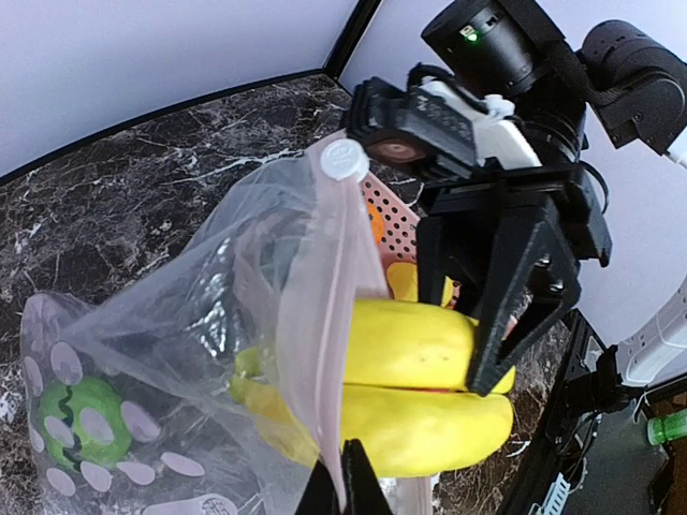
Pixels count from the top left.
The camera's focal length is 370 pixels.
Q1. Which object has the greater depth, the surface at (76, 489) or the surface at (242, 31)?
A1. The surface at (242, 31).

Q2. In this picture, how far from the camera is the surface at (547, 309)? Round it. Spell it out.
A2. Sixteen centimetres.

Q3. Which one is closer up, the surface at (196, 340) or the surface at (94, 208)?
A3. The surface at (196, 340).

Q4. Say the depth of the surface at (83, 149). Round it. Spell it out.
A4. Thirty-eight centimetres.

Q5. Need depth of the surface at (534, 230) from the camera. Round it. Spell it out.
A5. Thirteen centimetres.

Q6. Give me the direct distance from the surface at (83, 149) to the surface at (76, 489). Round it. Spell it out.
A6. Thirty-nine centimetres.

